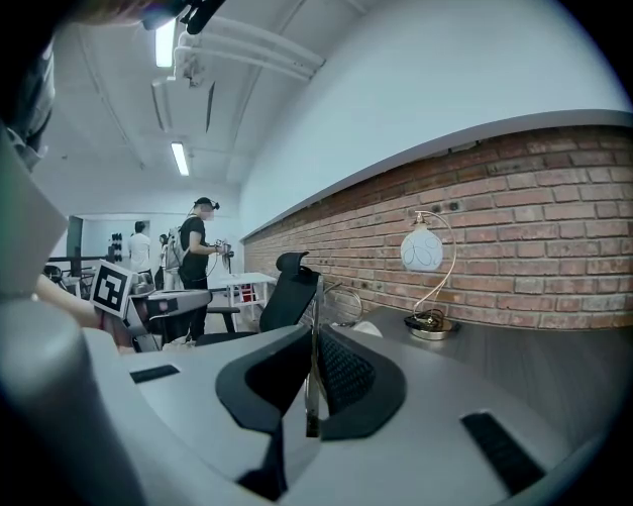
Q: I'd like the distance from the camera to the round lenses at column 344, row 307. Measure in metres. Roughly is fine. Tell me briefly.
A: 1.0 m or so.
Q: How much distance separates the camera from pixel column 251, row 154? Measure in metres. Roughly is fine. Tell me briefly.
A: Roughly 2.8 m.
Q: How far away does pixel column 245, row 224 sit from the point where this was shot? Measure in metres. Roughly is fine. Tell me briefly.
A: Its depth is about 3.2 m.
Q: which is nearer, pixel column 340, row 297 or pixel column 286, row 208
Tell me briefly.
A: Going with pixel column 340, row 297.
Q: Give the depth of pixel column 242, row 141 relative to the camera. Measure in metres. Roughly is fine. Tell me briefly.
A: The depth is 2.4 m.
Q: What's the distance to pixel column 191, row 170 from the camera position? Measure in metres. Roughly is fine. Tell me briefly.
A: Maybe 3.0 m.
